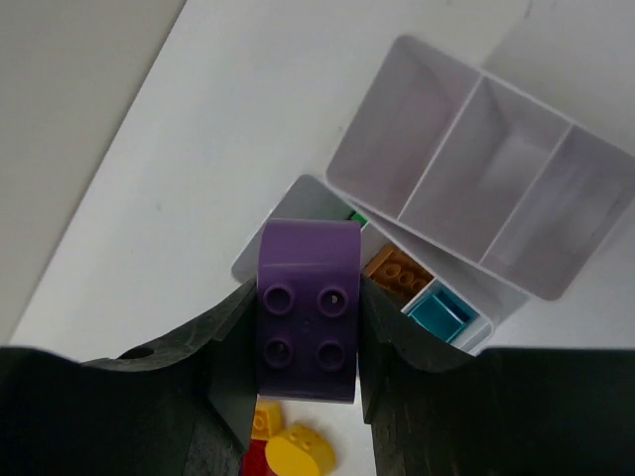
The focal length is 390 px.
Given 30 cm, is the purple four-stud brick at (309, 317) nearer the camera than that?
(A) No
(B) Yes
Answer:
B
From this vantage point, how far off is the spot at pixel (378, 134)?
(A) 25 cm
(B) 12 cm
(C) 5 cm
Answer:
A
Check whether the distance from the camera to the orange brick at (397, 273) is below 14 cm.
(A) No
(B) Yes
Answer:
A
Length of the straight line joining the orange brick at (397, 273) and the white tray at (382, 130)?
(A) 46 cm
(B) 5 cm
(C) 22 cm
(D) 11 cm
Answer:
D
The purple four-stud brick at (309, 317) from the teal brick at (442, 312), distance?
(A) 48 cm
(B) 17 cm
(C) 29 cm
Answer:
B
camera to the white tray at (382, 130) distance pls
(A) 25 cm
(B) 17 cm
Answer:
A
